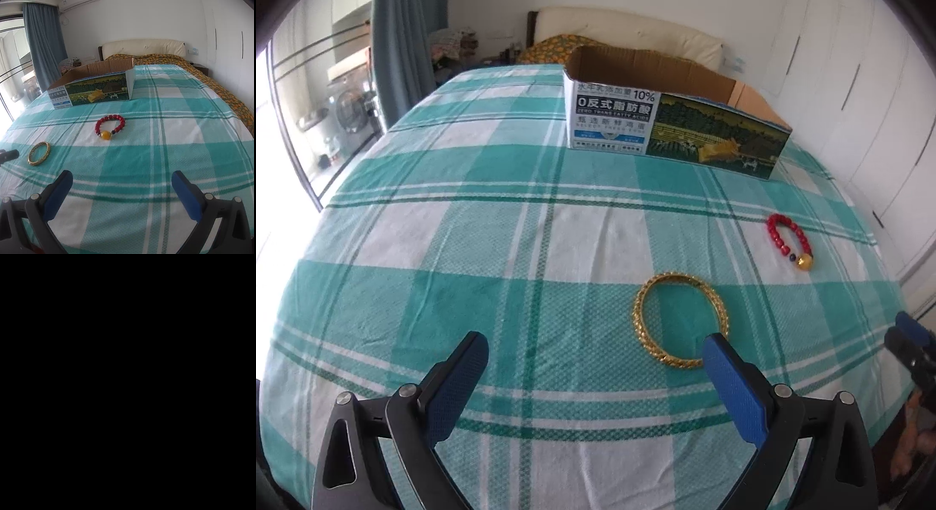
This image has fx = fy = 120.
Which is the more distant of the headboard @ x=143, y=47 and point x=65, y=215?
The headboard @ x=143, y=47.
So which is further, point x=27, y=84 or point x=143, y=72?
Point x=27, y=84.
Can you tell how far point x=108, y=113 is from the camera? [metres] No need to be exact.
Maybe 0.30 m.
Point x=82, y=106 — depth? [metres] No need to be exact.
I'd say 0.35 m.
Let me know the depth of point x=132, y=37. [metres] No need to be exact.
About 1.92 m.
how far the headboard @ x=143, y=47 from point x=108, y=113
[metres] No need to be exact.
roughly 2.23 m
